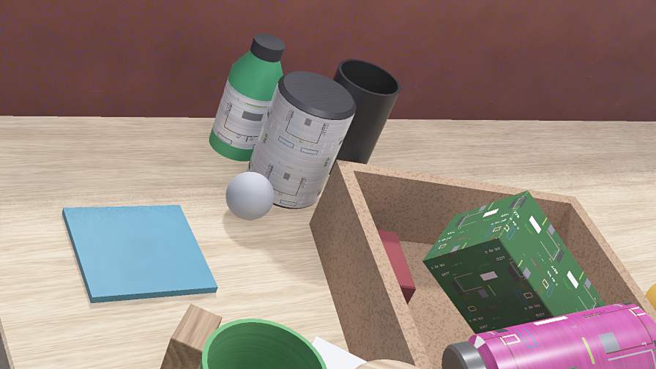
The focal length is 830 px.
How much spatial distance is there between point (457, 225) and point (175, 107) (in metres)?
0.468

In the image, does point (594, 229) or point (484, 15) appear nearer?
point (594, 229)

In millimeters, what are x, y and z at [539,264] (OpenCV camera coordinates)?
(157, 60, 619)

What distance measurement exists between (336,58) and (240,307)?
1.677 ft

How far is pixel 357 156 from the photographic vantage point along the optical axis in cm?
83.8

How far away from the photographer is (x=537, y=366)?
0.529m

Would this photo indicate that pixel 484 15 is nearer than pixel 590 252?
No

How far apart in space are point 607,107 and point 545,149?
0.457 m

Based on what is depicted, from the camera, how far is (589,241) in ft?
2.563

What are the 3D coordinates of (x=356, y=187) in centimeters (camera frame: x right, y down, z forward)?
(2.4, 0.2, 70.6)

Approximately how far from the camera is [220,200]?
2.466 ft

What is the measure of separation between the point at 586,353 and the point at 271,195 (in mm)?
305

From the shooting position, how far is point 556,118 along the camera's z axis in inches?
55.49

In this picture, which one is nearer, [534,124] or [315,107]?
[315,107]

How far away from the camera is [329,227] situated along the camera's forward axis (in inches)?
28.54

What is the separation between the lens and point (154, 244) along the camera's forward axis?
0.666 meters

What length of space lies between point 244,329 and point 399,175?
283 millimetres

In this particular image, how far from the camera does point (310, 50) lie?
1055mm

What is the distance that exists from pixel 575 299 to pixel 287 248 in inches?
9.68

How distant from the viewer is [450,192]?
0.768 m

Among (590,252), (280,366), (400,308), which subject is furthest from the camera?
(590,252)

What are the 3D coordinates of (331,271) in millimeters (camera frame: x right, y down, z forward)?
(3, 74, 708)

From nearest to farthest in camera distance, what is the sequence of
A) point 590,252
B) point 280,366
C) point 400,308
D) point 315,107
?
1. point 280,366
2. point 400,308
3. point 315,107
4. point 590,252
